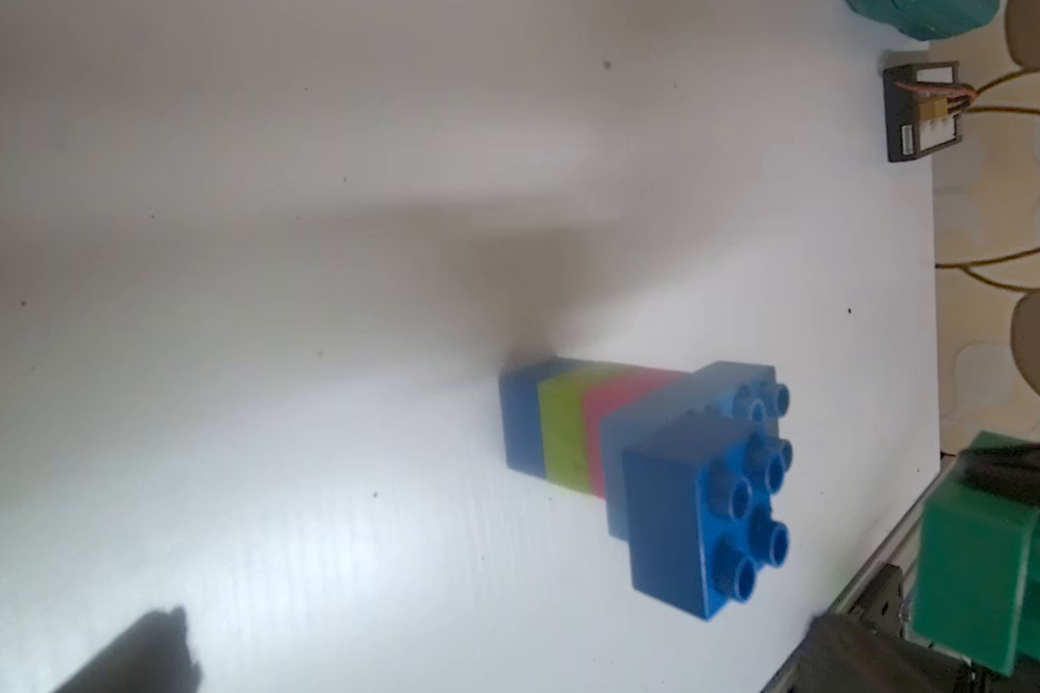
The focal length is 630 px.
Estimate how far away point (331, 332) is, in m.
0.174
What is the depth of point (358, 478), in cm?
18.0
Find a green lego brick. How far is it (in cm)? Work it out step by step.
Pixel: (983, 575)
Endpoints: (969, 661), (1006, 498)
Apparent size = √((1006 - 969)² + (661 - 498)²) = 167 px
Actual size ≈ 3.7 cm
Distance from the camera = focal length · actual size / apparent size = 630 · 3.7 / 167 = 14.0 cm
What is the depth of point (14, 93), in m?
0.127
